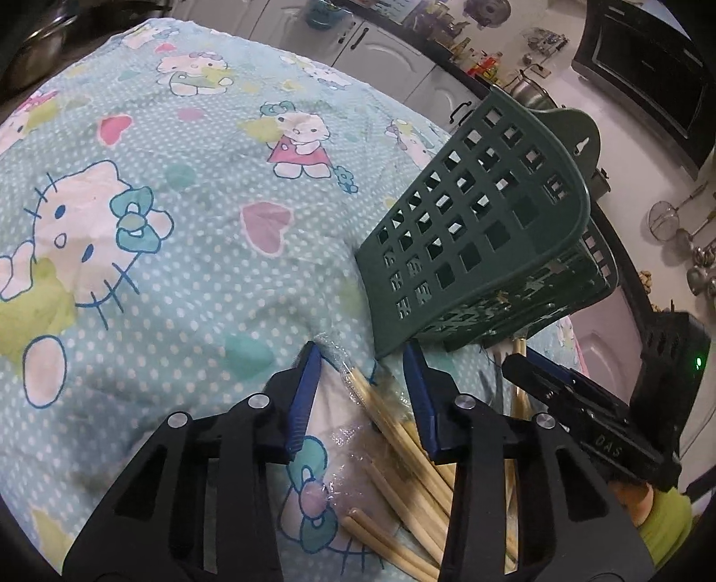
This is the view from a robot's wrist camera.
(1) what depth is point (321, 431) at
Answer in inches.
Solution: About 4.0 in.
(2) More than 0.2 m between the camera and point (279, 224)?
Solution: No.
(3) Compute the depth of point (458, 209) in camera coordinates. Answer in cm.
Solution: About 10.5 cm.
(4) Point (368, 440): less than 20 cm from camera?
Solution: Yes.
